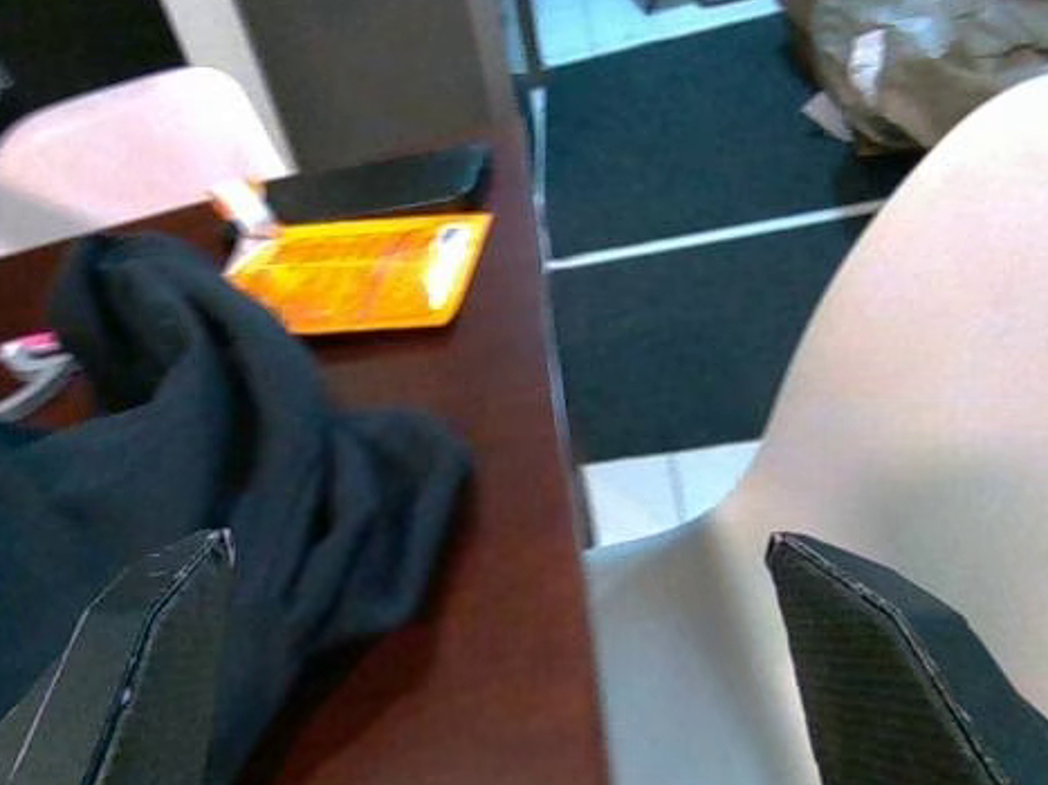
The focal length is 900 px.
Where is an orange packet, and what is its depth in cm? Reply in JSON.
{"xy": [360, 270], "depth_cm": 49.3}
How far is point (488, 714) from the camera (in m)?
0.26
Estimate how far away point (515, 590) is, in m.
0.29
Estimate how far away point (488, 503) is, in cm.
32.2
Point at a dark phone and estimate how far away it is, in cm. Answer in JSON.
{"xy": [384, 182], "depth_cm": 58.0}
